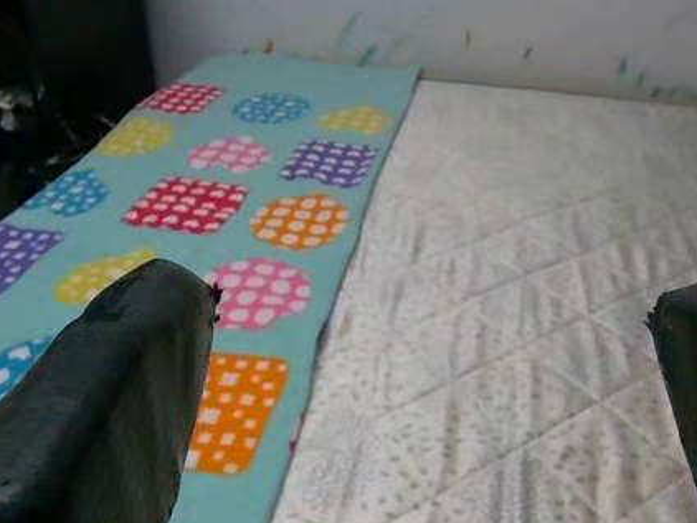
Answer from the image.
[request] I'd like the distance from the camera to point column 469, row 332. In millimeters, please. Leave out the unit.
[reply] 709
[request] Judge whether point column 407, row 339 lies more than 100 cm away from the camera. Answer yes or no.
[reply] no
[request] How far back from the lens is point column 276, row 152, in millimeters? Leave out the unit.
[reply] 1053
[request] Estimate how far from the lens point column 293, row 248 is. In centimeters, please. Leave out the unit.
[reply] 83.7
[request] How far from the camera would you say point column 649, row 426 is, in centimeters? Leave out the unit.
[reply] 59.7
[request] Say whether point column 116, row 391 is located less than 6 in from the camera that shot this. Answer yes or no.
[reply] yes
